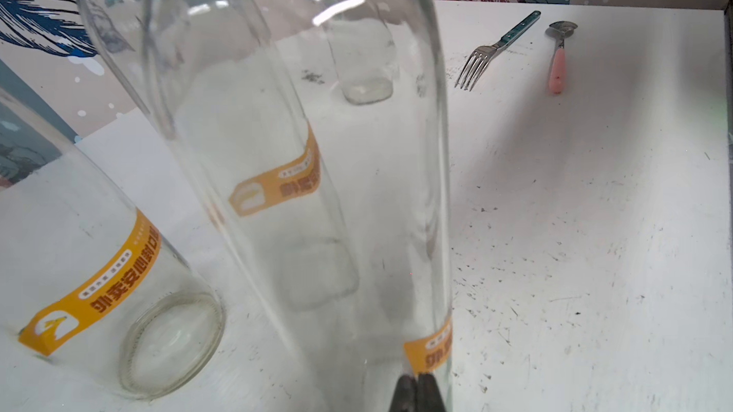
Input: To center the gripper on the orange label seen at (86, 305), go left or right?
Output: left
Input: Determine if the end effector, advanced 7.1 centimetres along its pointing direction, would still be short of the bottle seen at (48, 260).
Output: no
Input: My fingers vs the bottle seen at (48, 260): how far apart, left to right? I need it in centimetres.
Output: left: 15.3 centimetres
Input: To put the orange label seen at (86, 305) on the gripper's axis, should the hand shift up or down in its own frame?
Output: down
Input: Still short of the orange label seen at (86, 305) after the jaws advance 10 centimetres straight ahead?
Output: no
